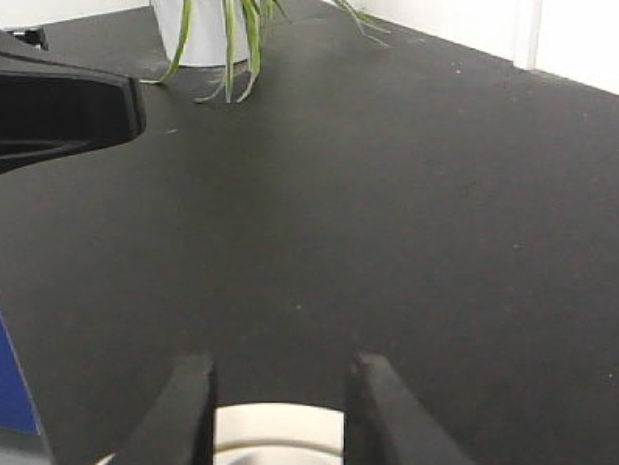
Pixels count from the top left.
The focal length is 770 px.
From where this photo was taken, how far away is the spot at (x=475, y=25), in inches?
43.1 inches
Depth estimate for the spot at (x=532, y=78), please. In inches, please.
38.6 inches
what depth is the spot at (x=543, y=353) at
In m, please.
0.526 meters
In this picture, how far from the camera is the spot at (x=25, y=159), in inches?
10.2 inches
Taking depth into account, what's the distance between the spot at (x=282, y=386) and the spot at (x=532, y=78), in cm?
63.1 centimeters
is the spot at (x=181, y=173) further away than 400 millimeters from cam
yep
